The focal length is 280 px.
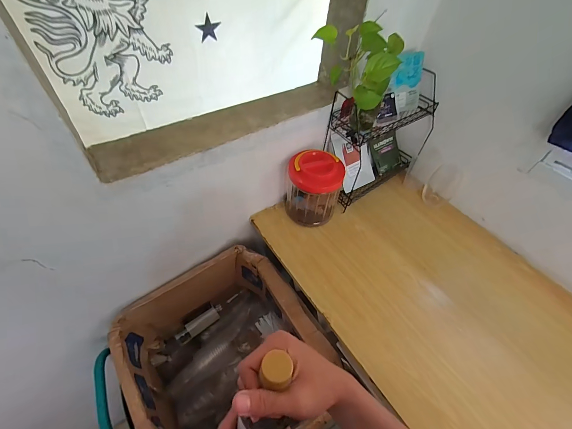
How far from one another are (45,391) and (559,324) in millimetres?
1635

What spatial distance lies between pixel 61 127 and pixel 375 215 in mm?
739

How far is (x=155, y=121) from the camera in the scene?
76.5 cm

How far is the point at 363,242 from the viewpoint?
2.529 feet

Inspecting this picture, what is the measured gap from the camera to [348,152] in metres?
0.809

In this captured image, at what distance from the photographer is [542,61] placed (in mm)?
621

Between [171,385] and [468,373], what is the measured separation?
850mm

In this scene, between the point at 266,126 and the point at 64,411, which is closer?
the point at 266,126

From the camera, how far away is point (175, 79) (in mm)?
724

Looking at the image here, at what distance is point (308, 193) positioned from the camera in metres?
0.688

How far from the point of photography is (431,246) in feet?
2.494

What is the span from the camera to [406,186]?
90.6 cm

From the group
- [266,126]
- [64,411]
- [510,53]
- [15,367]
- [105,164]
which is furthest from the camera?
[64,411]

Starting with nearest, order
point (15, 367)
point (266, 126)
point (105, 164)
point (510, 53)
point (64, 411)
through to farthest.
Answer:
point (105, 164) → point (266, 126) → point (510, 53) → point (15, 367) → point (64, 411)

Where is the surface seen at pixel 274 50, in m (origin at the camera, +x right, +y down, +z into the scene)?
(-0.032, -0.465, 0.793)

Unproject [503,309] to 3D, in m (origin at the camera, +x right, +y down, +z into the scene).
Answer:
(0.509, 0.222, 0.655)

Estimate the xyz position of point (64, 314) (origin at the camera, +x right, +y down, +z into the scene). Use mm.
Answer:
(-844, 380, 1066)

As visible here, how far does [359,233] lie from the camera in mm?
790

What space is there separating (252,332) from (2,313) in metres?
0.832

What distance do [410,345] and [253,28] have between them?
857 mm

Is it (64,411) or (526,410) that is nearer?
(526,410)

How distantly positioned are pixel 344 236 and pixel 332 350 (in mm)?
291
